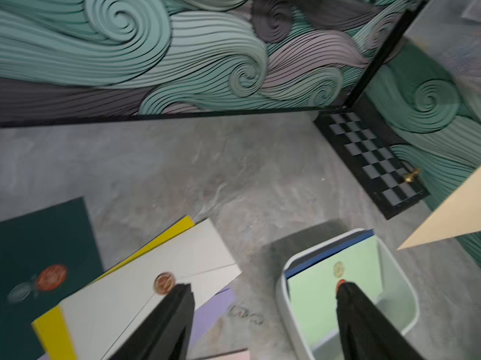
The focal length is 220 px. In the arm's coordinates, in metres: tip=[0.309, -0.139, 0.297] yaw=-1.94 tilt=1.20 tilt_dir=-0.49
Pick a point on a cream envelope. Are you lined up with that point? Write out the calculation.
Cream envelope: at (99, 316)
Spot straight below the gripper: (201, 346)
Gap right in the image ≈ -0.139 m
Gap up in the image ≈ 0.028 m
Image right, in the arm's axes = (cos(yaw), sin(yaw)) = (cos(-1.94), sin(-1.94)) = (-0.361, -0.933)
Image up, in the arm's axes = (-sin(yaw), cos(yaw)) = (0.933, -0.361)
Move = gap right × image right + gap up × image up = -0.139 × (-0.361, -0.933) + 0.028 × (0.933, -0.361) = (0.076, 0.120) m
New position = tip + move = (0.309, -0.139) + (0.076, 0.120) = (0.385, -0.019) m
Length of the move = √(0.076² + 0.120²) = 0.142 m
Lined up (within 0.02 m)? 0.142 ≥ 0.02, so no
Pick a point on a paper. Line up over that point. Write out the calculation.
Paper: at (312, 284)
Spot straight below the gripper: (201, 346)
Gap right in the image ≈ 0.154 m
Gap up in the image ≈ 0.073 m
Image right, in the arm's axes = (cos(yaw), sin(yaw)) = (cos(-1.94), sin(-1.94)) = (-0.361, -0.933)
Image up, in the arm's axes = (-sin(yaw), cos(yaw)) = (0.933, -0.361)
Move = gap right × image right + gap up × image up = 0.154 × (-0.361, -0.933) + 0.073 × (0.933, -0.361) = (0.013, -0.170) m
New position = tip + move = (0.309, -0.139) + (0.013, -0.170) = (0.322, -0.309) m
Length of the move = √(0.013² + (-0.170)²) = 0.170 m
Lined up already (within 0.02 m)? 0.170 ≥ 0.02, so no
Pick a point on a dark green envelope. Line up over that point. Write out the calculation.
Dark green envelope: at (45, 240)
Spot straight below the gripper: (201, 346)
Gap right in the image ≈ -0.245 m
Gap up in the image ≈ 0.111 m
Image right, in the arm's axes = (cos(yaw), sin(yaw)) = (cos(-1.94), sin(-1.94)) = (-0.361, -0.933)
Image up, in the arm's axes = (-sin(yaw), cos(yaw)) = (0.933, -0.361)
Move = gap right × image right + gap up × image up = -0.245 × (-0.361, -0.933) + 0.111 × (0.933, -0.361) = (0.192, 0.189) m
New position = tip + move = (0.309, -0.139) + (0.192, 0.189) = (0.501, 0.050) m
Length of the move = √(0.192² + 0.189²) = 0.269 m
Lined up already (within 0.02 m)? 0.269 ≥ 0.02, so no
